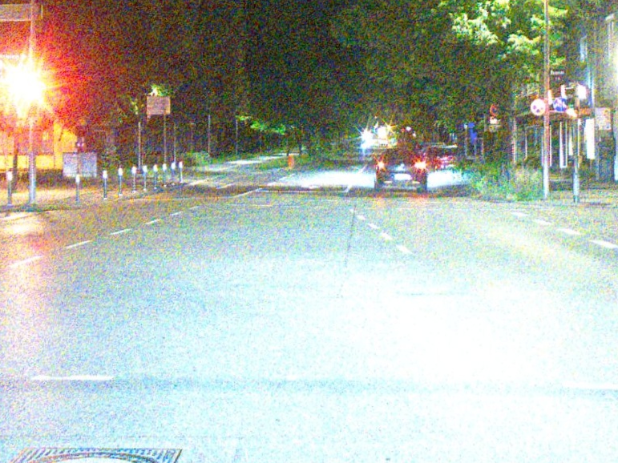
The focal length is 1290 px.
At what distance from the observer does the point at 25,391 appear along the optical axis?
318 inches

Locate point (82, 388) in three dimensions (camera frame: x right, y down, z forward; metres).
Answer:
(-1.40, 0.92, 8.16)

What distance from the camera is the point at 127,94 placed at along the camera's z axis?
5877 centimetres

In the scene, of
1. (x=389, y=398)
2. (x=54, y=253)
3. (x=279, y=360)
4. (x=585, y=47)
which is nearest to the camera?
(x=389, y=398)

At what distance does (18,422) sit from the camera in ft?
23.7

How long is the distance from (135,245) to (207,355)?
33.5 ft

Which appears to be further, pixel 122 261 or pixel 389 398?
pixel 122 261

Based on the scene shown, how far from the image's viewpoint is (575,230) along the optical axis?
24.0 metres

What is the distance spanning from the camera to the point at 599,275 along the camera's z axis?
15591 mm

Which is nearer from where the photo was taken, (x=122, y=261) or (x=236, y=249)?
(x=122, y=261)

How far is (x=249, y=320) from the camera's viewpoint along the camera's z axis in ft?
37.7

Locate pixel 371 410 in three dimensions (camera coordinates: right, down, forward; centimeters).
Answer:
(36, 97, 747)

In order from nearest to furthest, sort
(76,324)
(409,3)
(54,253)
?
(76,324) → (54,253) → (409,3)

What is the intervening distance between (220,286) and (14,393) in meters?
6.08

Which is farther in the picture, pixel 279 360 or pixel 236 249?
pixel 236 249

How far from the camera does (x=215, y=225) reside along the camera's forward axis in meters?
24.5

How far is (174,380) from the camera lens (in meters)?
8.42

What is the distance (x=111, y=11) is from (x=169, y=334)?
4813 centimetres

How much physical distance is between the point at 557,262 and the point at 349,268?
124 inches

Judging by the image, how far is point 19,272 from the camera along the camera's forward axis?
49.6 ft

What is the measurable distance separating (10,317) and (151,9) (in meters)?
47.0

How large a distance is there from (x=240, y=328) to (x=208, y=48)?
59.1 meters

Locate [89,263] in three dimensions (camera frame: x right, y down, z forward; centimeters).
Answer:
(-276, 37, 1646)
